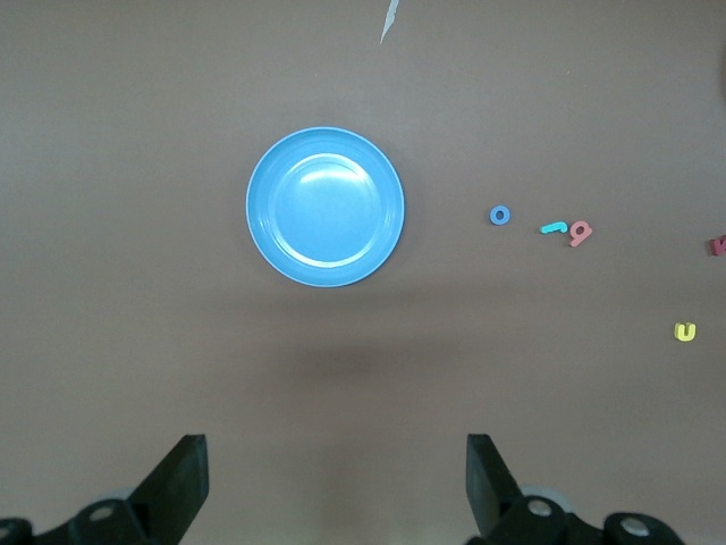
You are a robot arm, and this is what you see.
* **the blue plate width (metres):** 0.198
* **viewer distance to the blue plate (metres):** 0.565
